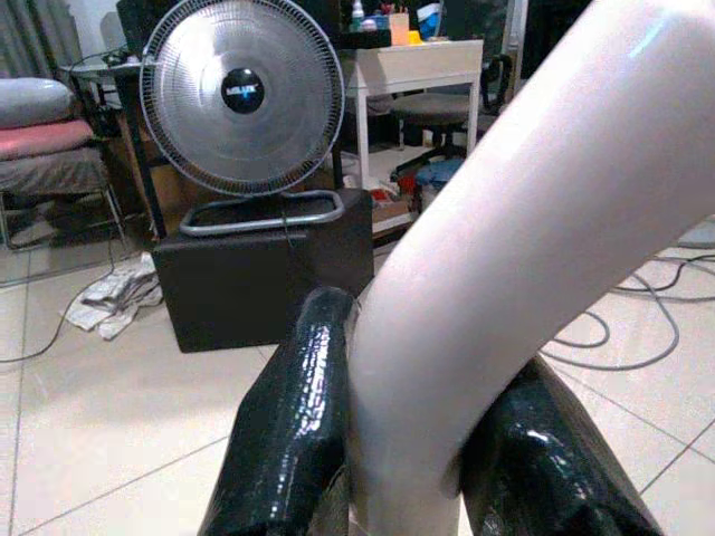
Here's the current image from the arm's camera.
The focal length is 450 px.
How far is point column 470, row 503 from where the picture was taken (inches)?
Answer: about 2.6 inches
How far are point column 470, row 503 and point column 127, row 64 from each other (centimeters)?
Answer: about 115.2 centimeters
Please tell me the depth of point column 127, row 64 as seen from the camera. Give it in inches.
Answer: about 38.6 inches
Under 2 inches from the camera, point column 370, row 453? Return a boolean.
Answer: false
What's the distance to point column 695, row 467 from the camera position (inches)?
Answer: about 30.2 inches
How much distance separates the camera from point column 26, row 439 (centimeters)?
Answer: about 87.5 centimeters
